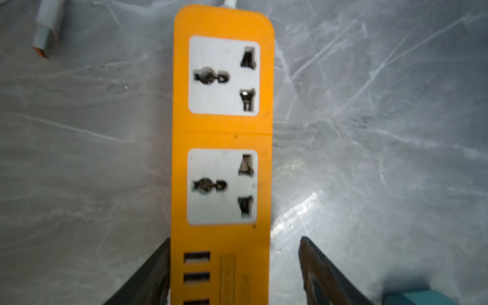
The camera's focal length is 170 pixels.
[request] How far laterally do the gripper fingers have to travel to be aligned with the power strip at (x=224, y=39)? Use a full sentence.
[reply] Measured left/right from the fingertips, the power strip sits 0.7 centimeters left.
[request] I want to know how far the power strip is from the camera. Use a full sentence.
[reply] The power strip sits 8.2 centimeters from the camera.
